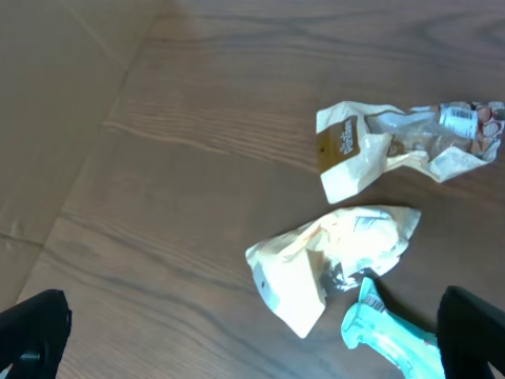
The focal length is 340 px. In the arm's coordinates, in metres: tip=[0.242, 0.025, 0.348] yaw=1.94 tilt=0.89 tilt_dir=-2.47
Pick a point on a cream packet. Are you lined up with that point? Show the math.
Cream packet: at (438, 138)
Going straight down, the gripper lands at: (331, 324)
Error right in the image ≈ 0.142 m
Error up in the image ≈ 0.199 m
Image right, in the arm's axes = (cos(yaw), sin(yaw)) = (cos(1.94), sin(1.94)) = (-0.361, 0.933)
Image up, in the arm's axes = (-sin(yaw), cos(yaw)) = (-0.933, -0.361)
Move = error right × image right + error up × image up = 0.142 × (-0.361, 0.933) + 0.199 × (-0.933, -0.361) = (-0.237, 0.061) m
New position = tip + move = (0.242, 0.025) + (-0.237, 0.061) = (0.005, 0.086) m
Length of the move = √((-0.237)² + 0.061²) = 0.245 m
Lined up (within 0.02 m)? 0.245 ≥ 0.02, so no
